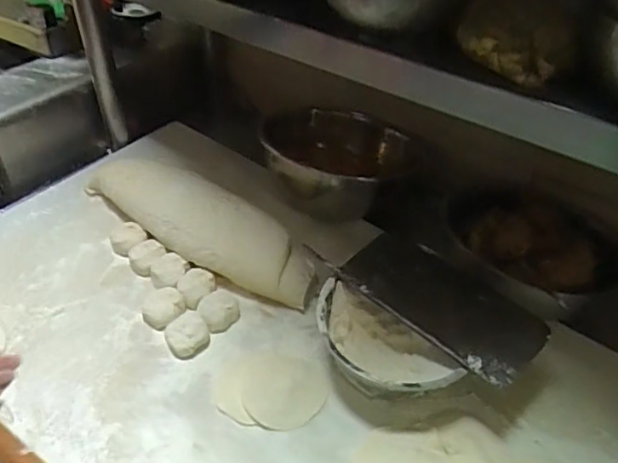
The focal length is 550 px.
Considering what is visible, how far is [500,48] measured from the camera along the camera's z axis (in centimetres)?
52.6

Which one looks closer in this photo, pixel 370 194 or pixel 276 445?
pixel 276 445

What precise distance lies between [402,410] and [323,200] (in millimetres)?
345

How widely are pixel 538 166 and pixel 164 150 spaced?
58.0cm

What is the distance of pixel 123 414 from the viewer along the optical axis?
623 mm

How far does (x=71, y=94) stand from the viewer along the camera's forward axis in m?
0.898

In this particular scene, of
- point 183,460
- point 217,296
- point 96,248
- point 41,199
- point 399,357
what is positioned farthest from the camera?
point 41,199

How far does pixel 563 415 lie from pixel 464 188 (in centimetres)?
34.7

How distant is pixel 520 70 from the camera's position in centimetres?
53.8

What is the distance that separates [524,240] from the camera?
744 mm

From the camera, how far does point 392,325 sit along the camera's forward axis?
0.690 meters

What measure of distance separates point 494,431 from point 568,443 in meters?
0.081

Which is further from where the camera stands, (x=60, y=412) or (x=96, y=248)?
(x=96, y=248)

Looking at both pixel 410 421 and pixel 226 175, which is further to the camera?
pixel 226 175

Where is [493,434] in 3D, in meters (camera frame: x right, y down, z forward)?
(0.206, 0.227, 0.612)

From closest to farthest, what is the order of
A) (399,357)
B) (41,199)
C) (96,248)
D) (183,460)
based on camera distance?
(183,460) < (399,357) < (96,248) < (41,199)

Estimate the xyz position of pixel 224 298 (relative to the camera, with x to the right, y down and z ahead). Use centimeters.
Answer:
(-11.3, 9.0, 73.4)

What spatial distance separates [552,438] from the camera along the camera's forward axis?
615 millimetres

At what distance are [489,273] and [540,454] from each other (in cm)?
21.5

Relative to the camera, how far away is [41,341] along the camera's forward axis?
0.693 m

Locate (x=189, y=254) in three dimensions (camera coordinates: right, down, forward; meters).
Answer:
(-0.168, 0.032, 0.771)

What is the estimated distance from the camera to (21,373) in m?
0.654

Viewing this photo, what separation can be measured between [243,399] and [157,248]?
0.873ft
